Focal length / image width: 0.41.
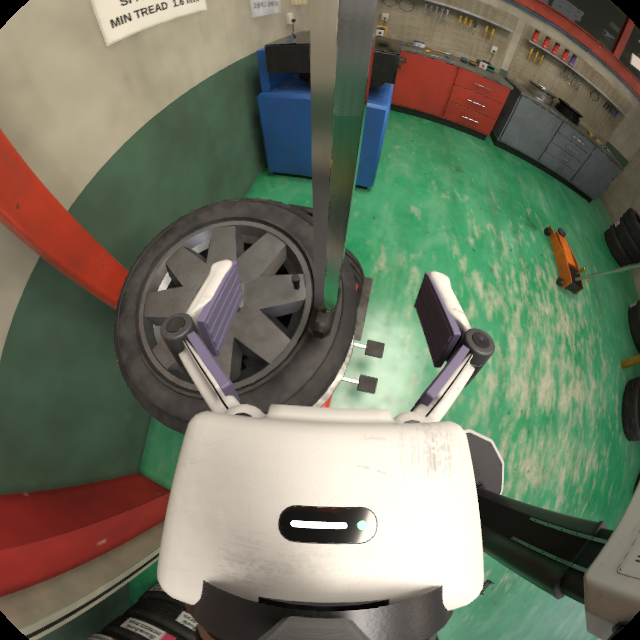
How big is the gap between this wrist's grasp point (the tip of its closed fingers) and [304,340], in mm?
328

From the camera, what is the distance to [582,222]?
1841mm

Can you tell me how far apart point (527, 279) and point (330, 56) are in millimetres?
2110

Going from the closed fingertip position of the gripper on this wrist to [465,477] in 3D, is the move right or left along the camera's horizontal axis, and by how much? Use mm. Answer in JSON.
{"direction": "right", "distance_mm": 27}

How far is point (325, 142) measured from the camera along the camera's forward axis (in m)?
0.136

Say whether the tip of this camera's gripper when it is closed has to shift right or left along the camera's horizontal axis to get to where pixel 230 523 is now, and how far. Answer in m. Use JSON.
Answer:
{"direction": "left", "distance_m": 0.023}

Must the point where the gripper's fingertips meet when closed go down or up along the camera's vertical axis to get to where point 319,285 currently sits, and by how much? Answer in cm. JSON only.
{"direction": "up", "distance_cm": 2.3}

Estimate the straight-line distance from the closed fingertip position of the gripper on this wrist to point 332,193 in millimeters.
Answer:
83

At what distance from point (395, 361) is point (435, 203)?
1.269 meters

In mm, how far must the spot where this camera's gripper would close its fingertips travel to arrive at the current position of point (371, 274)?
1396

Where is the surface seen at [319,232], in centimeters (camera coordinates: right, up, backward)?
(0.0, 7.9, -22.8)

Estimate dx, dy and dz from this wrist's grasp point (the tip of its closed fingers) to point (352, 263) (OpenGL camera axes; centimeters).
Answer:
(11.6, 19.2, -82.2)

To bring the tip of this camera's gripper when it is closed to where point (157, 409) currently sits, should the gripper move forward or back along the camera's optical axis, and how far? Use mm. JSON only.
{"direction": "forward", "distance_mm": 273}

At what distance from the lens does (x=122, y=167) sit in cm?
63.5

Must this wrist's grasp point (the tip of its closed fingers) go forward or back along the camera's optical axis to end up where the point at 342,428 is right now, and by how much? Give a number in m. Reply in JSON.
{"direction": "back", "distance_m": 0.079}

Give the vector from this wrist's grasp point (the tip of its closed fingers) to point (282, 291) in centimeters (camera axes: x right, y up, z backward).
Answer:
(-7.9, 3.6, -37.3)

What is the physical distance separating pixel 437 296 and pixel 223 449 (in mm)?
105

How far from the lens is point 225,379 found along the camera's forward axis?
0.256 feet

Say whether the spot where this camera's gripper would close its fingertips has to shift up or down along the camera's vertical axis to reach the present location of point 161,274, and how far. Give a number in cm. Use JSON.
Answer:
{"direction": "up", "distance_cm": 8.7}

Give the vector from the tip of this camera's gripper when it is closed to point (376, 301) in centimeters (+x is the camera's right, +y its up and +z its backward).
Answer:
(30.7, 8.2, -128.4)
